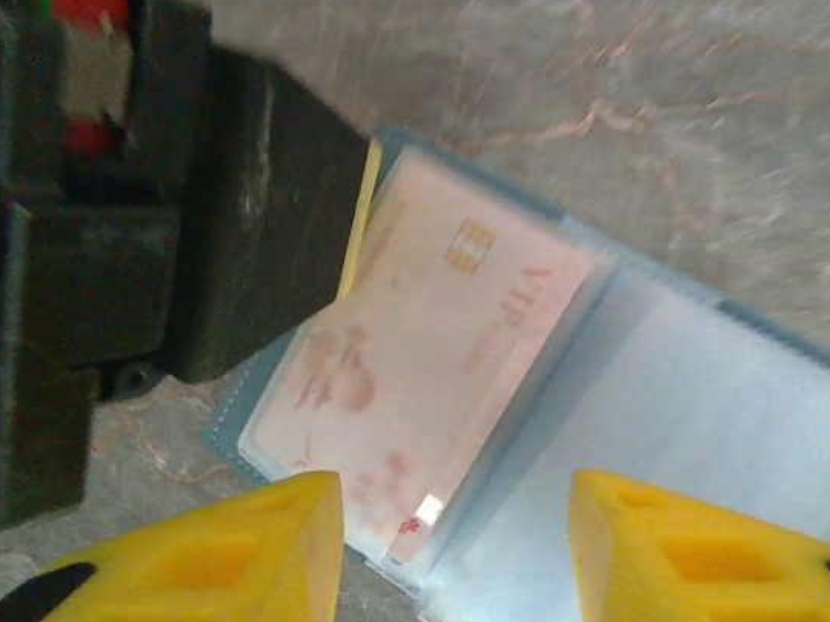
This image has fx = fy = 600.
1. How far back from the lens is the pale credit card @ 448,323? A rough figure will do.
around 146 millimetres
